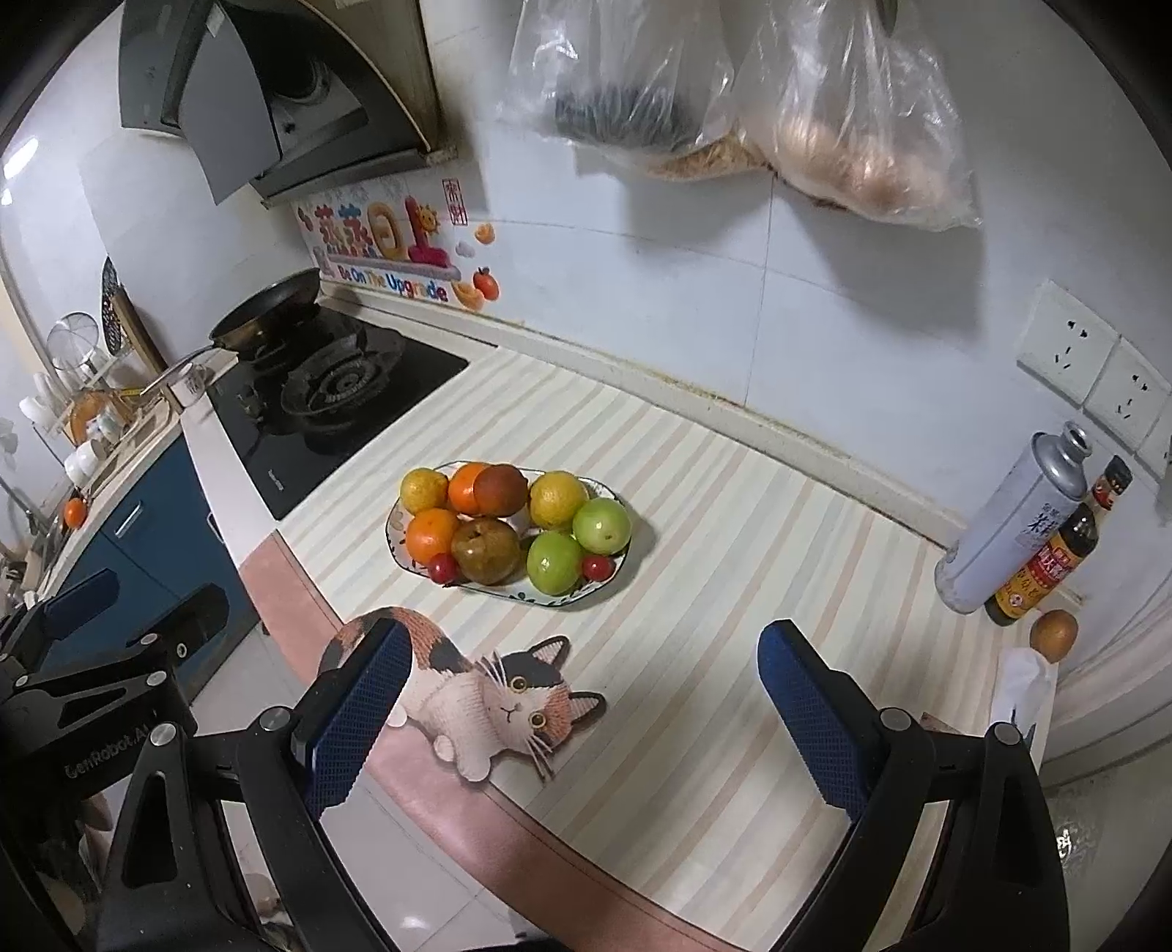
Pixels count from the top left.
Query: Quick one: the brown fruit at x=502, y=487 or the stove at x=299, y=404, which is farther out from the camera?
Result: The stove.
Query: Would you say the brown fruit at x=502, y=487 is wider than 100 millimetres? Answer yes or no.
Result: No.
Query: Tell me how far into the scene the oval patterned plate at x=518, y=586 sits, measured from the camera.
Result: 44.5 centimetres.
